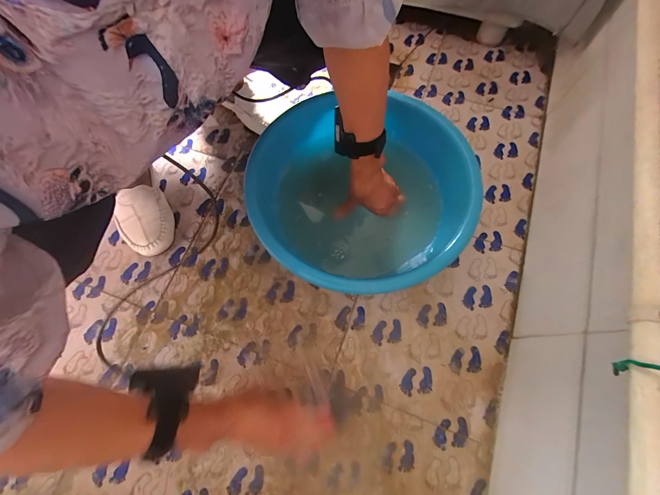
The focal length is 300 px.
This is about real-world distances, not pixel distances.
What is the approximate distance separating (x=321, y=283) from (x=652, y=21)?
18.91 inches

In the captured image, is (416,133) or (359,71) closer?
(359,71)

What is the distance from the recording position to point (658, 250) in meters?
0.24

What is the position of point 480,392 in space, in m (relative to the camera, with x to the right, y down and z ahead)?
(0.214, 0.207, 0.423)

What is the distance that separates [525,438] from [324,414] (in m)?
0.24

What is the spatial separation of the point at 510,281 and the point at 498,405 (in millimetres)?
186

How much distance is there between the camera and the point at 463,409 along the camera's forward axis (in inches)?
16.39

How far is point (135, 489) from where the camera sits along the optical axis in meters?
0.39

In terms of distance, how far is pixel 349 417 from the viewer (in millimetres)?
418

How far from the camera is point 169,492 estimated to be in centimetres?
39.2

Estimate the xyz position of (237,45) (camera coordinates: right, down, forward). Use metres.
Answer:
(-0.080, -0.174, 0.257)

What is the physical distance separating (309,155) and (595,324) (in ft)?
1.42

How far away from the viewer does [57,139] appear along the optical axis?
0.580 feet

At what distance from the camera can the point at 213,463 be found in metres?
0.41

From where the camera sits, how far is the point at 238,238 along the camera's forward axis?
20.44 inches

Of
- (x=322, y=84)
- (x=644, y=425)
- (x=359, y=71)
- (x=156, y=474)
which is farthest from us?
(x=322, y=84)

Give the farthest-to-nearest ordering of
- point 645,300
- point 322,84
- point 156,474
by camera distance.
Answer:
point 322,84 → point 156,474 → point 645,300

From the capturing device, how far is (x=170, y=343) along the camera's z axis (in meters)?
0.46

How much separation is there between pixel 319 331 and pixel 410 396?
0.16 metres

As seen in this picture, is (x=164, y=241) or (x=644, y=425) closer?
(x=644, y=425)

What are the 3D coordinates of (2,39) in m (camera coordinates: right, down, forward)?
(-0.149, -0.095, 0.135)

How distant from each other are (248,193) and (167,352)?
0.27 metres
